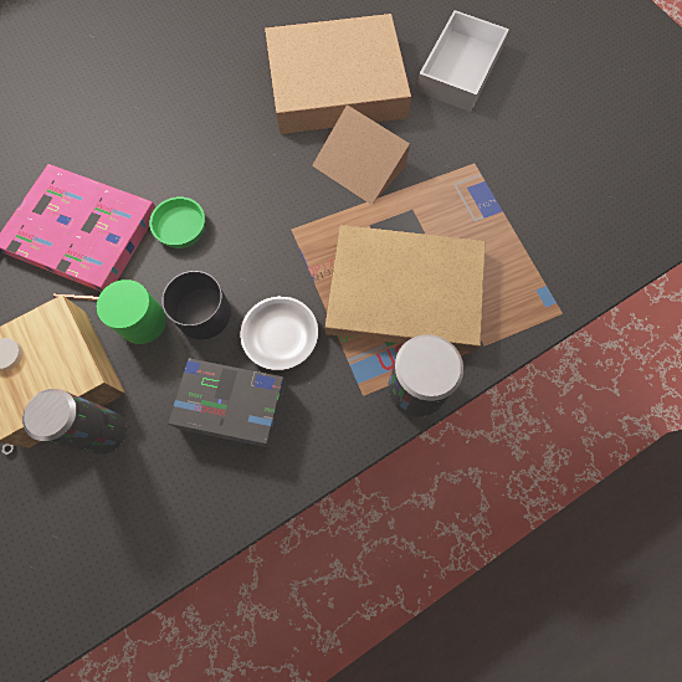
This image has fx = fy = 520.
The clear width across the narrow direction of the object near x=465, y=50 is 85 millimeters.
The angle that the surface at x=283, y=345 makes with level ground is 0°.
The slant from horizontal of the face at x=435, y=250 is 0°.
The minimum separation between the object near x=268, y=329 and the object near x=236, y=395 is 12 millimeters.
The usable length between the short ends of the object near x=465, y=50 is 134 millimeters.
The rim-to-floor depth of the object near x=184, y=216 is 15 millimeters.
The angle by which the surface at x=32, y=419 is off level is 0°.
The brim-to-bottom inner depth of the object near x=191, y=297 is 52 millimeters.
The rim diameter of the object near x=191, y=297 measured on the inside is 71 millimeters.
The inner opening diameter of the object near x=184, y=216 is 70 millimeters.
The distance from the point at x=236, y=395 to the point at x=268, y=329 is 108 millimeters.
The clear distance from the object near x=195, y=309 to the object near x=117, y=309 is 13 millimeters.
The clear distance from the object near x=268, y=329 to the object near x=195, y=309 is 24 millimeters.
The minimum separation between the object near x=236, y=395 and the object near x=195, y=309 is 38 millimeters.
